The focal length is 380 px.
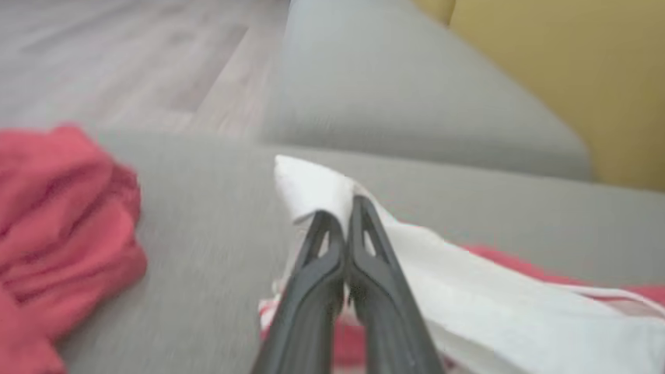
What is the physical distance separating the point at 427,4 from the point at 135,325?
185.7 centimetres

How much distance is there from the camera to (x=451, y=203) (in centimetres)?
34.9

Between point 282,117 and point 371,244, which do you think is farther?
point 282,117

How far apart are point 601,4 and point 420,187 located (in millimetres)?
669

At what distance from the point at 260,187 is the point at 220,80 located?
1275 millimetres

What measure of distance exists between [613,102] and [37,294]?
32.54 inches

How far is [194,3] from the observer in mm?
2465

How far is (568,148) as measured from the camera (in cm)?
63.5

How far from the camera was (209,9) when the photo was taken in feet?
7.847

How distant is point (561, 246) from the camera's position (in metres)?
0.314

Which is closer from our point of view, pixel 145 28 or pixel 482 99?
pixel 482 99

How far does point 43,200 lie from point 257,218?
0.438 ft

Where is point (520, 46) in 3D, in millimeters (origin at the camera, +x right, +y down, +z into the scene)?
(496, -371, 965)

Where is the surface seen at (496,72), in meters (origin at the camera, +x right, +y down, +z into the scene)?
(0.390, -0.272, 0.878)

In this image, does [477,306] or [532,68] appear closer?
[477,306]

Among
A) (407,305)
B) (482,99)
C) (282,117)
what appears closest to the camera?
(407,305)

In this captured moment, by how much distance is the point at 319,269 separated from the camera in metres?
0.081

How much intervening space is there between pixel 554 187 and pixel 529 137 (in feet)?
0.754

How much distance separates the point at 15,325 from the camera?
170mm

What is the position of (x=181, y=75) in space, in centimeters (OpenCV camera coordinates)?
(-57.8, -43.1, 146.0)

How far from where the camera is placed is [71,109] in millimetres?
1112

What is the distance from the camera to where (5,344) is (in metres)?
0.161

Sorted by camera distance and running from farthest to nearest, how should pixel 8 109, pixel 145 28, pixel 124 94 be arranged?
pixel 145 28 → pixel 124 94 → pixel 8 109
